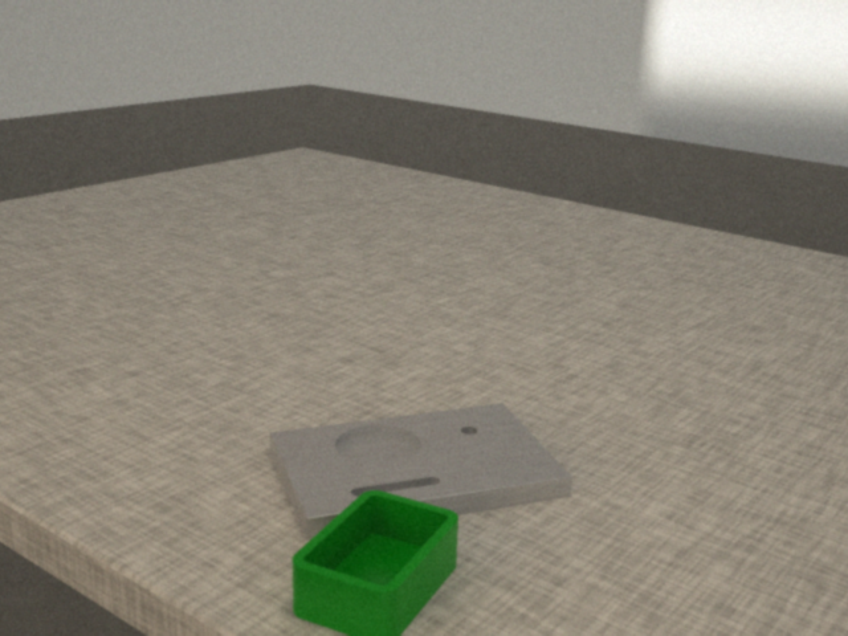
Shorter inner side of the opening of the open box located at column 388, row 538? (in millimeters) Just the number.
41

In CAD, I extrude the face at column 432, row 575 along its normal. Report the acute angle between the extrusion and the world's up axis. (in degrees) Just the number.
90

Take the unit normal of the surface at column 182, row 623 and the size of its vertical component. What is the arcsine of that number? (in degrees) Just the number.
0

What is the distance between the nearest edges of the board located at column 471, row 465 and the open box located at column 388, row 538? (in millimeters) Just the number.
6

